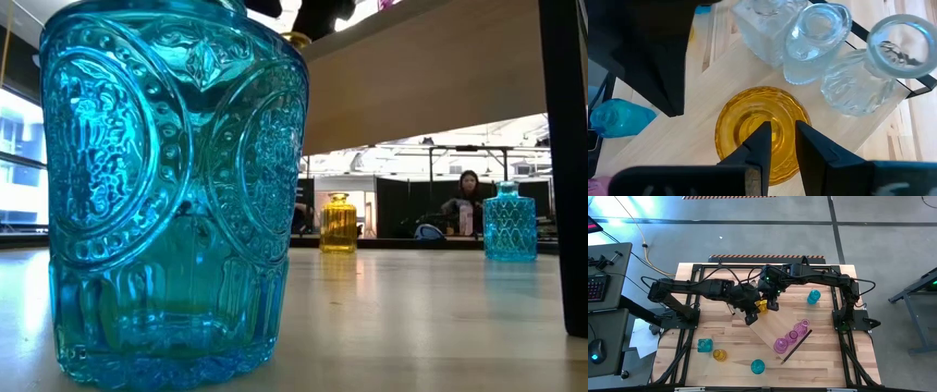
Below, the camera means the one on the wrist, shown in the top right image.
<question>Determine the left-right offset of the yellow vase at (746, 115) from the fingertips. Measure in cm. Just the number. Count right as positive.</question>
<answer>-2.4</answer>
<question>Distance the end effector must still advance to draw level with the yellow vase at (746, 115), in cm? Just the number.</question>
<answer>1.4</answer>
